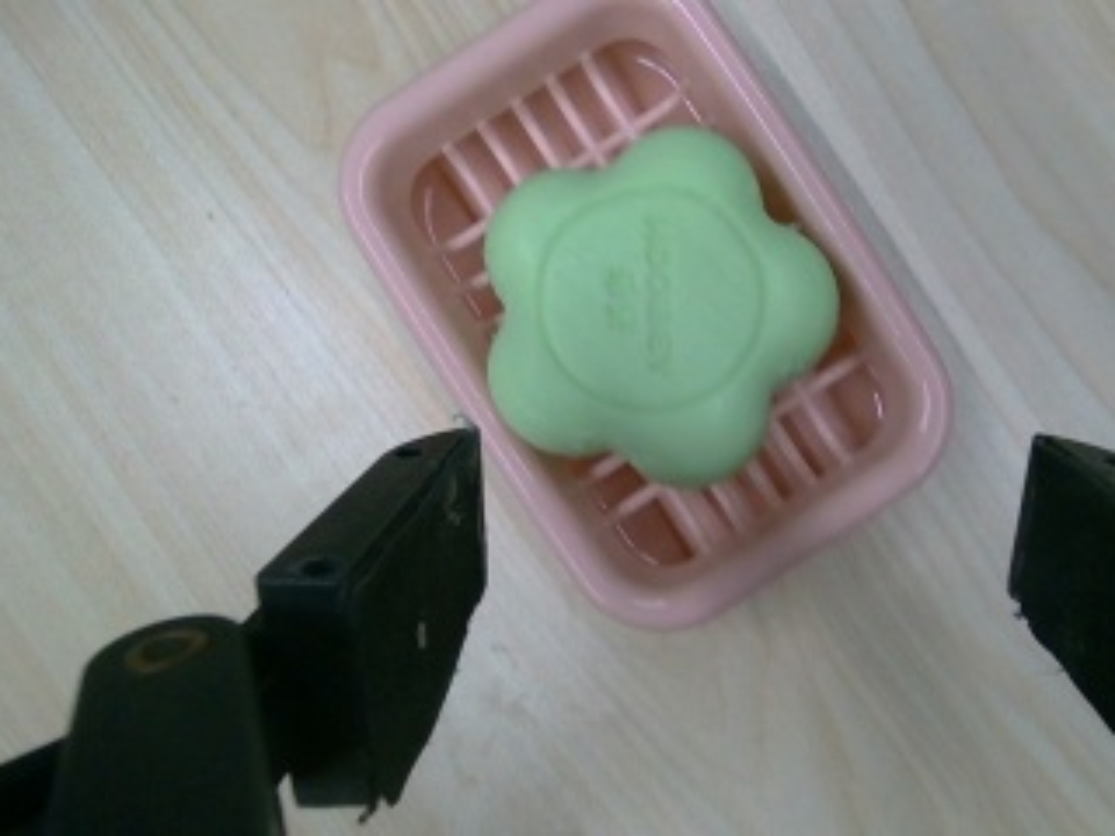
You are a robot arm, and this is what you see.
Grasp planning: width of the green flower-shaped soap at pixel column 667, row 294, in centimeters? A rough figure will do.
~6 centimeters.
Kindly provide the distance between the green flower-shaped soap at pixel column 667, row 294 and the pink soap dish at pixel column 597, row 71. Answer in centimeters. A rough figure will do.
~7 centimeters.
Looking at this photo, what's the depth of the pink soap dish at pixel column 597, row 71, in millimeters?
~163 millimeters.
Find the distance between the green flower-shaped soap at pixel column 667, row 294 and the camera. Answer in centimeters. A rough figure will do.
~13 centimeters.
